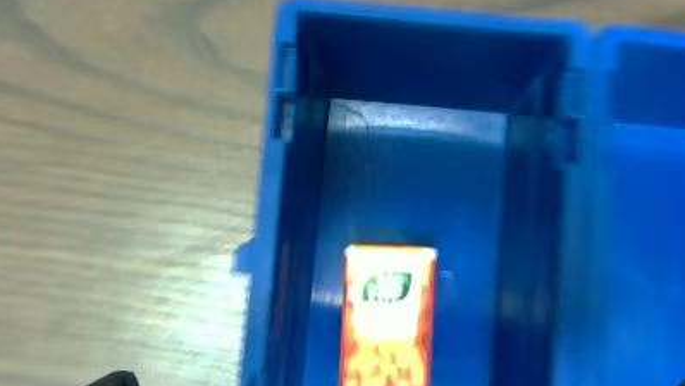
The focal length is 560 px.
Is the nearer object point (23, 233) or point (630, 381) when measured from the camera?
point (630, 381)

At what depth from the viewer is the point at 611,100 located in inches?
8.74

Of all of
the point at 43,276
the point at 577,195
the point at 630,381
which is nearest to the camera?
the point at 577,195

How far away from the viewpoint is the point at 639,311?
0.768 feet

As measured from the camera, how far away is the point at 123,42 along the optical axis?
27.0cm

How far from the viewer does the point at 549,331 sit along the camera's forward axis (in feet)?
0.53

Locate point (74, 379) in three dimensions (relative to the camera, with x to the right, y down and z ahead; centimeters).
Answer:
(-11.5, 8.1, 25.0)

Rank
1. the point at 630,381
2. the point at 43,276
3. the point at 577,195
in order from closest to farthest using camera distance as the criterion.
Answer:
1. the point at 577,195
2. the point at 630,381
3. the point at 43,276

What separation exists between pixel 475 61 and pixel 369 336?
0.352 ft

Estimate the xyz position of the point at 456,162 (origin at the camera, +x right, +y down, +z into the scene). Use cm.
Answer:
(5.2, -1.4, 25.0)

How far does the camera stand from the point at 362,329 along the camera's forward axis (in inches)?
7.99

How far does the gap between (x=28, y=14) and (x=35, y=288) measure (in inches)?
4.98

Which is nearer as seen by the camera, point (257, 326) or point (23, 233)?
point (257, 326)

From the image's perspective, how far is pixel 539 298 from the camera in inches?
6.90

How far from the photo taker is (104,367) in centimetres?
25.0

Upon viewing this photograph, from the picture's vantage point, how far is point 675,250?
237 millimetres

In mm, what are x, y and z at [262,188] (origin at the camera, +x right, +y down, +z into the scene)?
(-23, -1, 166)

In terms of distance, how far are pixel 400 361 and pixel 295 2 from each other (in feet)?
0.42

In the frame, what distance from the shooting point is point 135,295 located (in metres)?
0.25

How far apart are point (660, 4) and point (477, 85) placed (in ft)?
0.38

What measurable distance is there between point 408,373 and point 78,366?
148 mm

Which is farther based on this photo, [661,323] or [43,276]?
[43,276]

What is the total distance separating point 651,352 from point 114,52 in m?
0.28
